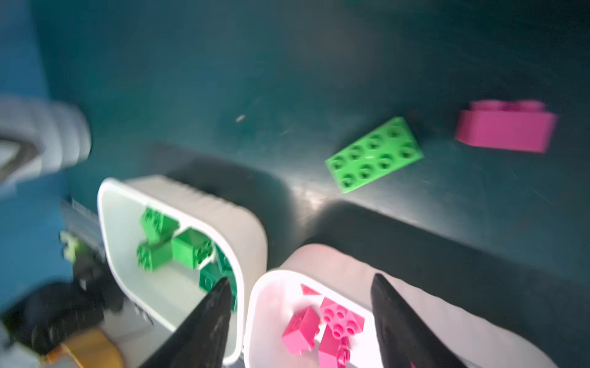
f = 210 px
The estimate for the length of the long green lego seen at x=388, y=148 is 64 mm.
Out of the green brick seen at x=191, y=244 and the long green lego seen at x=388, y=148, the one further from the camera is the green brick.
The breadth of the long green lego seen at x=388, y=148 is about 32 mm.
